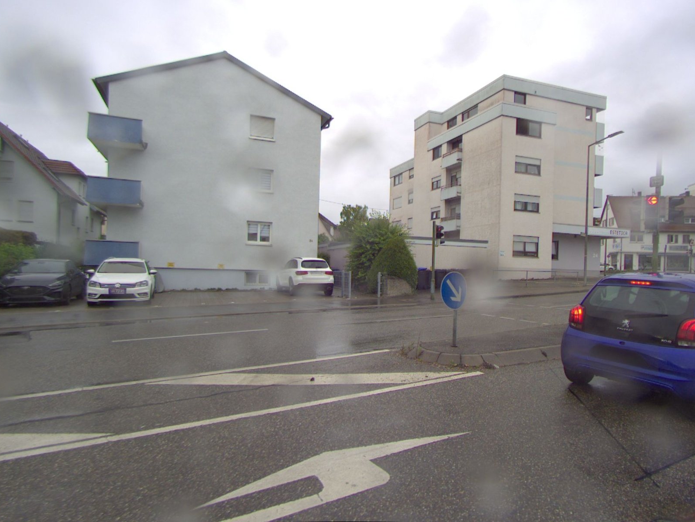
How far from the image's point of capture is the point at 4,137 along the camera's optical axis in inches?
1231

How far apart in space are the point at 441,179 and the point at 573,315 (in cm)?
3535

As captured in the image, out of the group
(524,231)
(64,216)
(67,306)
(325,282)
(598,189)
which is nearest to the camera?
(67,306)

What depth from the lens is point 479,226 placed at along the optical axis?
33.7 metres

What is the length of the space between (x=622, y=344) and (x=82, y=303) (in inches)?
566

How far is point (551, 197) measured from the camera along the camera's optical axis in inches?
1406

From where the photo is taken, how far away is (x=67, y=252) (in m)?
22.2

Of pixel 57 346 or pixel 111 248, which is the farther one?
pixel 111 248

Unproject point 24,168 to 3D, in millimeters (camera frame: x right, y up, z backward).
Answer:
(-23986, 6585, -32113)

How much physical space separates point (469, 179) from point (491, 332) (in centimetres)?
2898

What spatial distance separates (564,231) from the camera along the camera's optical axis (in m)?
36.1

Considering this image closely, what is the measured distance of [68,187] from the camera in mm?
37957

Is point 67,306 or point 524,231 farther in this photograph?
point 524,231

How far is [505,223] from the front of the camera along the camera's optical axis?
105 ft

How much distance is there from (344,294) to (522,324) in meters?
9.85

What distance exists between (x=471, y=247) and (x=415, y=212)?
815 inches

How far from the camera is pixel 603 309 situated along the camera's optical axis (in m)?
4.91

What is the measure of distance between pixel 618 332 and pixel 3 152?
39920 mm

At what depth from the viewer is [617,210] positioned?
72517 mm

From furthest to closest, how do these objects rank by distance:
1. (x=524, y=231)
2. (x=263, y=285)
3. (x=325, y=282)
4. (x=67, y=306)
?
(x=524, y=231)
(x=263, y=285)
(x=325, y=282)
(x=67, y=306)

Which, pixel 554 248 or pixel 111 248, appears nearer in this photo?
pixel 111 248

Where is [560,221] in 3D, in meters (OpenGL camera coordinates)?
(17.11, 3.07, -34.09)

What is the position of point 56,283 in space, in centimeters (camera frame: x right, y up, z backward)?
(-878, -67, -1298)
